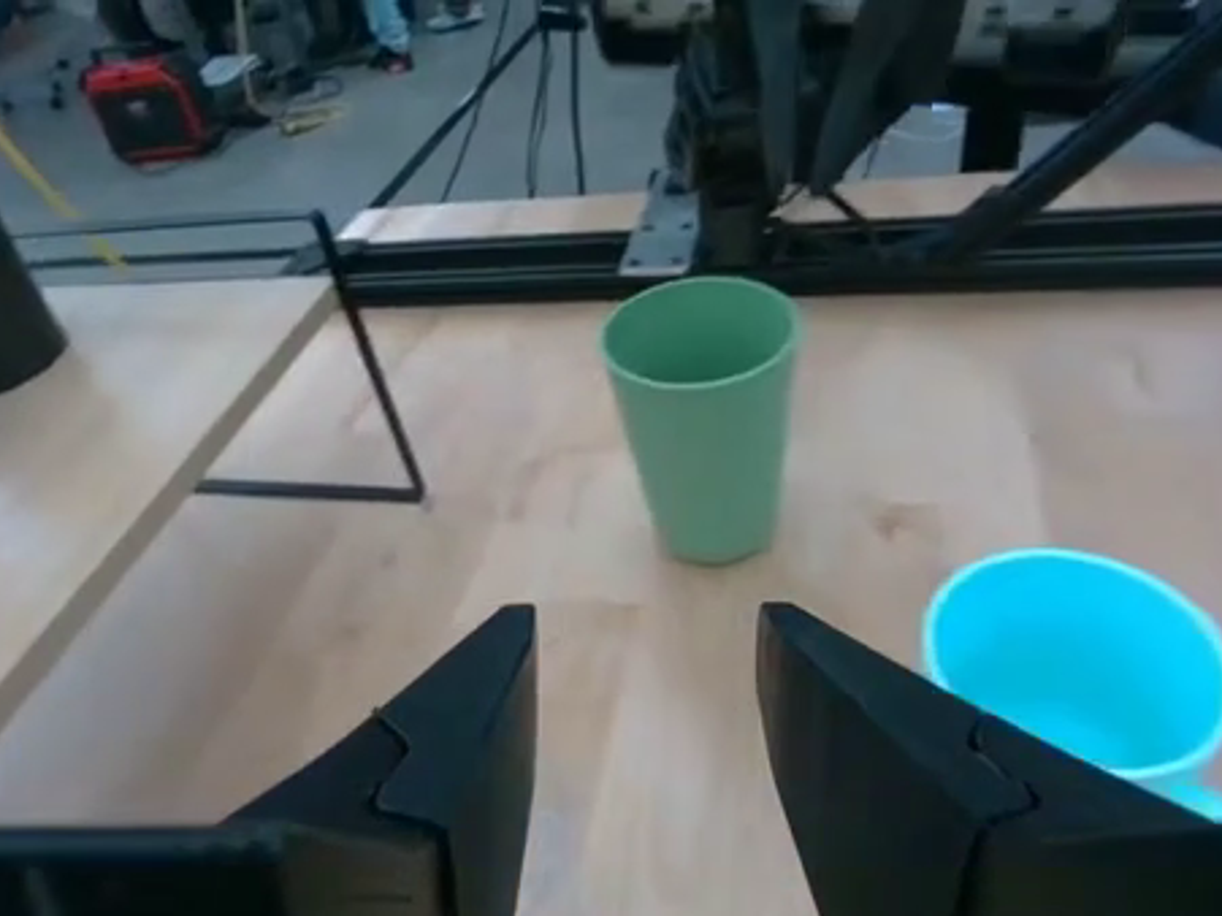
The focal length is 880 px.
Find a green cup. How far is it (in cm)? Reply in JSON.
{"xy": [700, 340], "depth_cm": 41.3}
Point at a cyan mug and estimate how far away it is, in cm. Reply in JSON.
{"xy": [1071, 646], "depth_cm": 30.5}
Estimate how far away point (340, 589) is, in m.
0.477
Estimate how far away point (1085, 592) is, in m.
0.295
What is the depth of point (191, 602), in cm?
49.0
